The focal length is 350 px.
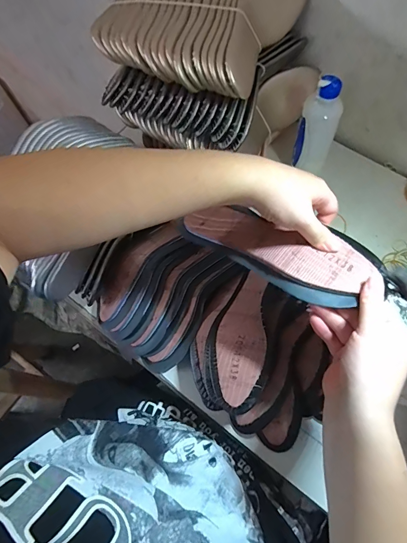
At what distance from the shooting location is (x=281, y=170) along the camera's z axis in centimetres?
31.9

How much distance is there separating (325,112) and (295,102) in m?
0.09

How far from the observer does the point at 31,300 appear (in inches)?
56.44

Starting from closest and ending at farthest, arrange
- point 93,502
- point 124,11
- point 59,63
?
point 93,502 < point 124,11 < point 59,63

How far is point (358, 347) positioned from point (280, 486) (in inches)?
12.14

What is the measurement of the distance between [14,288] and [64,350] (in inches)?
11.75

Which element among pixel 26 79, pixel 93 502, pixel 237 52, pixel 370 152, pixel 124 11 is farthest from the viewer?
pixel 26 79

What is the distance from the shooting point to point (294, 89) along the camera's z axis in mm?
558

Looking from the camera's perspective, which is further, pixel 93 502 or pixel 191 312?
pixel 191 312

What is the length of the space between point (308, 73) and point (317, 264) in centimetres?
37.6

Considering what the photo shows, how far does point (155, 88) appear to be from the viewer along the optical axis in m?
0.48

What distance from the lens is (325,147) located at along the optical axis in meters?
0.55

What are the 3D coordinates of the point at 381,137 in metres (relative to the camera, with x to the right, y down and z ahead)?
(0.304, -0.225, 0.585)

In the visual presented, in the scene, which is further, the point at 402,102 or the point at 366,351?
the point at 402,102

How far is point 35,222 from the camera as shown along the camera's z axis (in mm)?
279

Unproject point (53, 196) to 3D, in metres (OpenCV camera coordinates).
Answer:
(-0.113, -0.056, 0.280)

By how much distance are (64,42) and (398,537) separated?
1315 mm

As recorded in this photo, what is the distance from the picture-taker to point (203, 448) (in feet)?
1.26

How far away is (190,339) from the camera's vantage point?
48.6cm

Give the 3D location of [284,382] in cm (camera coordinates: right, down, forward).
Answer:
(10.6, 14.6, 44.4)

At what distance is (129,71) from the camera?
506 mm

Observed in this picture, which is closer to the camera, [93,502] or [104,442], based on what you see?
[93,502]

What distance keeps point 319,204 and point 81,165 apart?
0.22 meters
